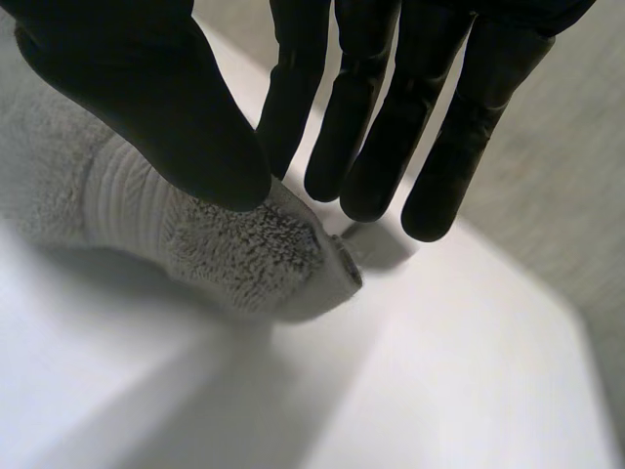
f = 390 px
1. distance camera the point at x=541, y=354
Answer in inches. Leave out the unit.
18.8
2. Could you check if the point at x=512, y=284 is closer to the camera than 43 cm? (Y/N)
N
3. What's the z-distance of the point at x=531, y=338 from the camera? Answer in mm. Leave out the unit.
490
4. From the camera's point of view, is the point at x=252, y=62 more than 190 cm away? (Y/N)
N
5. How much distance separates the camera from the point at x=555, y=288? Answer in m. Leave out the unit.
0.649
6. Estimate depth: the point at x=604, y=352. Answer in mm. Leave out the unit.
639
